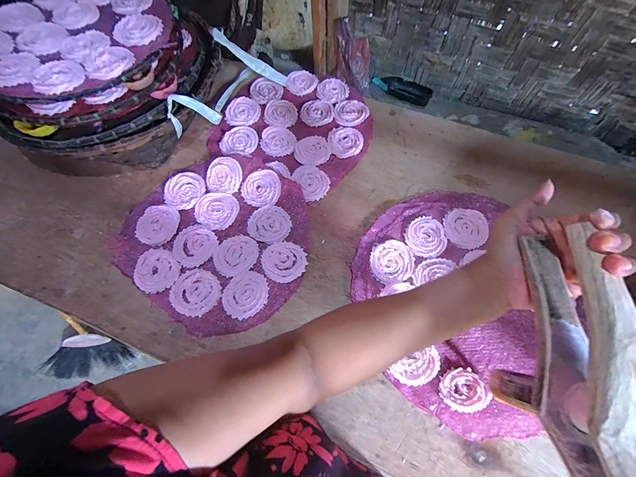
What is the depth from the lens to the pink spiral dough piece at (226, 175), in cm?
54.7
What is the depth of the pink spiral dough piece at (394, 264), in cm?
47.3
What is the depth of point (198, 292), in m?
0.464
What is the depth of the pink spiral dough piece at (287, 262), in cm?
48.7
